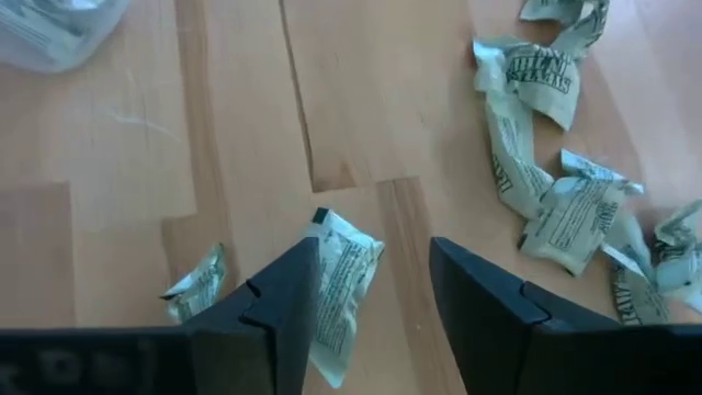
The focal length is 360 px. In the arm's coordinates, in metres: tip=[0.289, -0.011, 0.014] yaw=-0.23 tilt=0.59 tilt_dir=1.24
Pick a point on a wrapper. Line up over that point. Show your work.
Wrapper: at (337, 291)
Where the gripper would land: (373, 260)
Error right in the image ≈ -0.013 m
Error up in the image ≈ -0.010 m
Image right, in the arm's axes = (cos(yaw), sin(yaw)) = (cos(-0.23), sin(-0.23)) = (0.974, -0.228)
Image up, in the arm's axes = (-sin(yaw), cos(yaw)) = (0.228, 0.974)
Move = error right × image right + error up × image up = -0.013 × (0.974, -0.228) + (-0.010) × (0.228, 0.974) = (-0.015, -0.007) m
New position = tip + move = (0.289, -0.011) + (-0.015, -0.007) = (0.274, -0.018) m
Distance to move = √((-0.015)² + (-0.007)²) = 0.017 m
Lined up before the move (within 0.02 m)? 0.017 < 0.02, so yes
